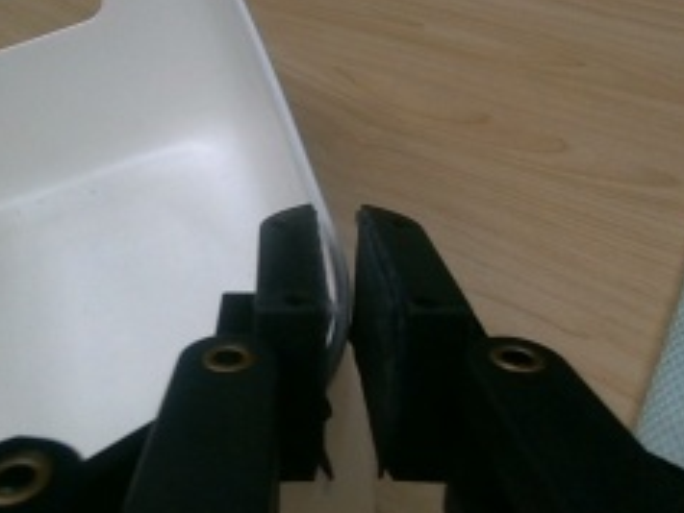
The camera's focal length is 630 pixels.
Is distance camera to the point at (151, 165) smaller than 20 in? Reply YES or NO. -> YES
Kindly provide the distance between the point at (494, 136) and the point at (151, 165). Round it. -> 7 in
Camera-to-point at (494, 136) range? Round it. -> 13 in
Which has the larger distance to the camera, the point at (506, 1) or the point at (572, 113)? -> the point at (506, 1)
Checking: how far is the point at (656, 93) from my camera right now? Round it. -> 13 in
